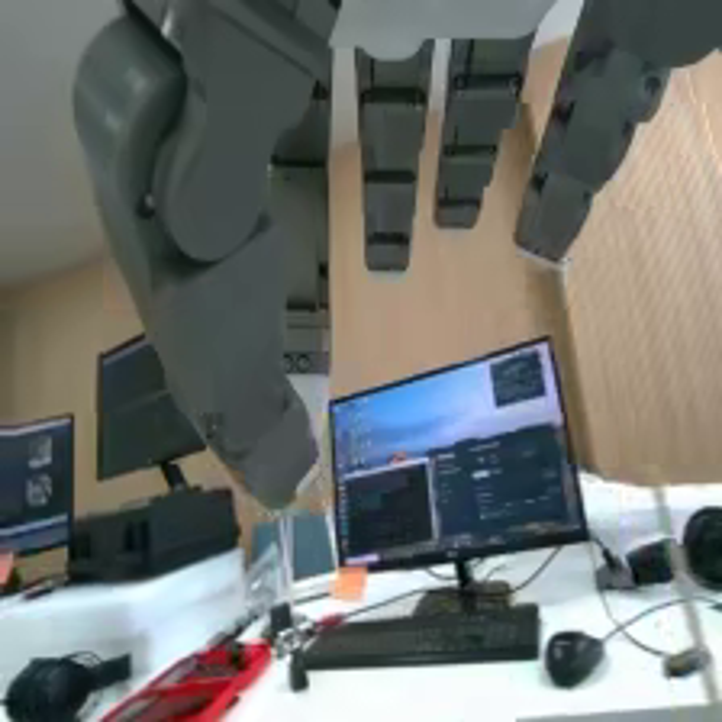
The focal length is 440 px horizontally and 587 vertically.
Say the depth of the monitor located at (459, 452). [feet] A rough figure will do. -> About 3 ft.
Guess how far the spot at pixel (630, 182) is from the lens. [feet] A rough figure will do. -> Its depth is about 8 ft.
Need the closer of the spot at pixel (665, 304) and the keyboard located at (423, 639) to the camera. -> The keyboard located at (423, 639) is the nearer one.
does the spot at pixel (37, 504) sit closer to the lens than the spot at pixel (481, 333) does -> yes
